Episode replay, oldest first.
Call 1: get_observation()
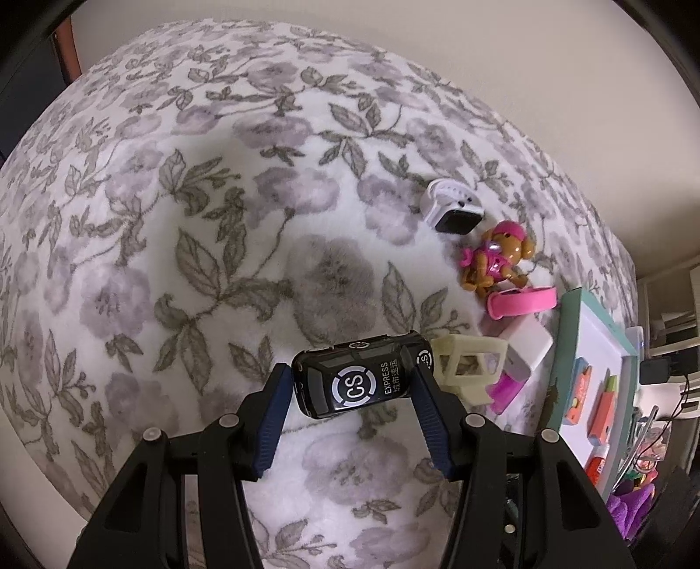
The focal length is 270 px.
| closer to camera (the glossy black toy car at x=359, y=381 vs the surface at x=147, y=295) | the glossy black toy car at x=359, y=381 |
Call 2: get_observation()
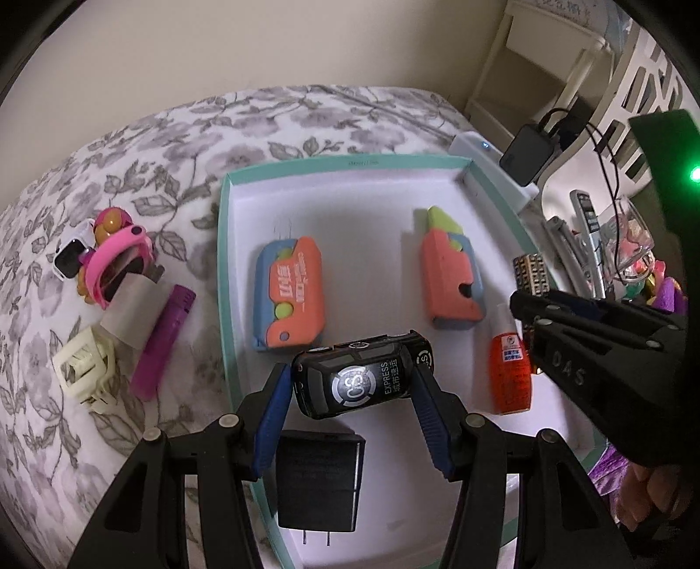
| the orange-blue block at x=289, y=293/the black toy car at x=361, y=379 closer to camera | the black toy car |
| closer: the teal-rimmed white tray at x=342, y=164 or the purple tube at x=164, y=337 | the purple tube |
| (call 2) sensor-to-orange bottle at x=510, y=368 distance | 14.0 cm |
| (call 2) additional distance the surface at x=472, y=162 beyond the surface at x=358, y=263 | 3.6 cm |
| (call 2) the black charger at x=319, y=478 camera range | 10.0 cm |
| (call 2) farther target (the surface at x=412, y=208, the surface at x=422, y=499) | the surface at x=412, y=208 |
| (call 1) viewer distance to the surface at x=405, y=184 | 21.0 cm |
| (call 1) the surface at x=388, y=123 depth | 22.7 cm |
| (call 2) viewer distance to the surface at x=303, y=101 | 28.7 cm |
